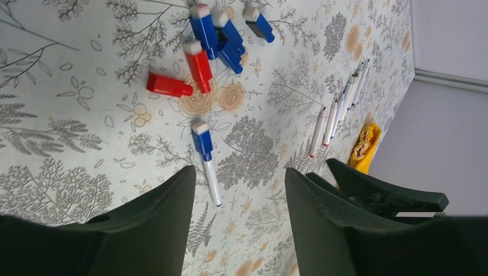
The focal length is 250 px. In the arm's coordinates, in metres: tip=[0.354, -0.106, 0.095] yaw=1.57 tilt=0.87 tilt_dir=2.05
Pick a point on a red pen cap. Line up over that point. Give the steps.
Red pen cap: pixel (165, 85)
Spot straight below the gripper: (165, 126)
Offset right in the image ≈ -0.001 m
Offset up in the image ≈ 0.037 m
Image right, in the arm's axes = (cos(yaw), sin(yaw)) = (cos(1.57), sin(1.57)) = (0.001, 1.000)
Image up, in the arm's axes = (-sin(yaw), cos(yaw)) = (-1.000, 0.001)
Move = offset right × image right + offset up × image up = -0.001 × (0.001, 1.000) + 0.037 × (-1.000, 0.001) = (-0.037, -0.001) m
Goal = tip + move = (0.354, -0.106) + (-0.037, -0.001) = (0.317, -0.107) m
Length of the move = √((-0.037)² + (-0.001)²) = 0.037 m
Lined up already (within 0.02 m)? 0.037 ≥ 0.02, so no
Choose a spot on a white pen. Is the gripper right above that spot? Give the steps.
White pen: pixel (319, 129)
Spot straight below the gripper: (165, 126)
Offset right in the image ≈ 0.253 m
Offset up in the image ≈ -0.090 m
Image right, in the arm's axes = (cos(yaw), sin(yaw)) = (cos(1.57), sin(1.57)) = (0.001, 1.000)
Image up, in the arm's axes = (-sin(yaw), cos(yaw)) = (-1.000, 0.001)
Move = offset right × image right + offset up × image up = 0.253 × (0.001, 1.000) + (-0.090) × (-1.000, 0.001) = (0.090, 0.253) m
Goal = tip + move = (0.354, -0.106) + (0.090, 0.253) = (0.444, 0.147) m
Length of the move = √(0.090² + 0.253²) = 0.269 m
Lined up (within 0.02 m)? 0.269 ≥ 0.02, so no
